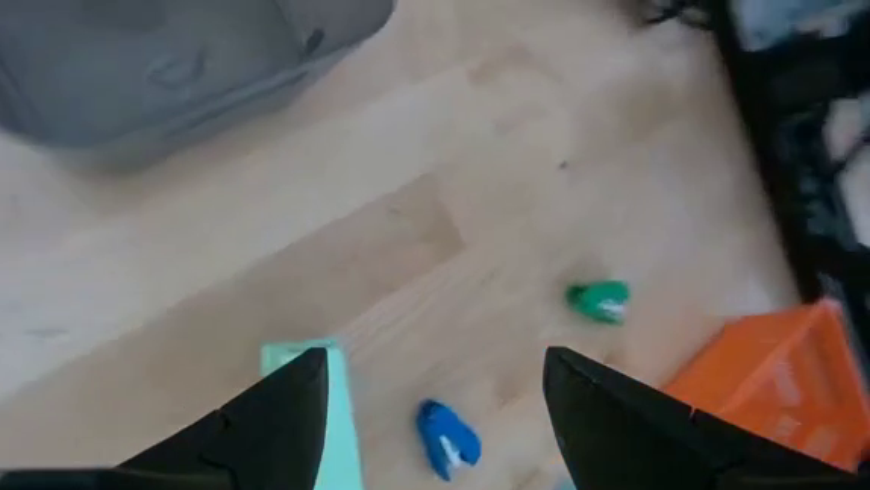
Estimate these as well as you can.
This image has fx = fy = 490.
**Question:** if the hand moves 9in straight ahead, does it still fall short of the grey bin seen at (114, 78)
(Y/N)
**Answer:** N

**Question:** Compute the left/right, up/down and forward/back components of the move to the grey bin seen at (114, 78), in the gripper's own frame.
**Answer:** It's 12.6cm left, 6.4cm up and 12.4cm forward.

